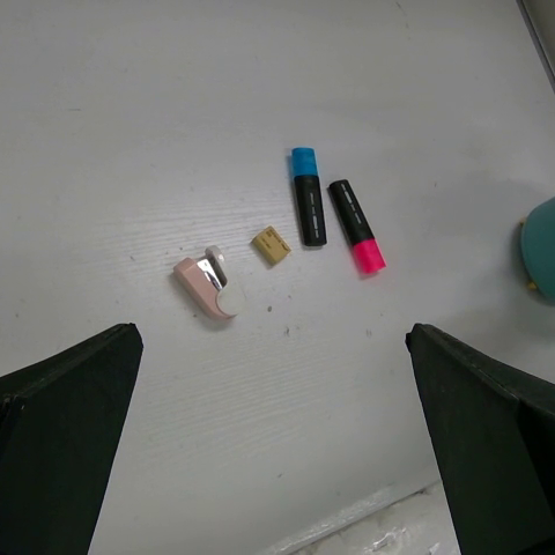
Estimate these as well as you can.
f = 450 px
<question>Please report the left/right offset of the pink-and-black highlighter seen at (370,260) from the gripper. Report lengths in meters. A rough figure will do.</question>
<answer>0.09 meters right</answer>
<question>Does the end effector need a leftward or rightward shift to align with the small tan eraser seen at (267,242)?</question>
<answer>left</answer>
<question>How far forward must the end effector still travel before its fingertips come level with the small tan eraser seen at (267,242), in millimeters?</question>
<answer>221 millimeters</answer>
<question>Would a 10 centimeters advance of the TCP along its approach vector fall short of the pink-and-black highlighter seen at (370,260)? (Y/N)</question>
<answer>Y</answer>
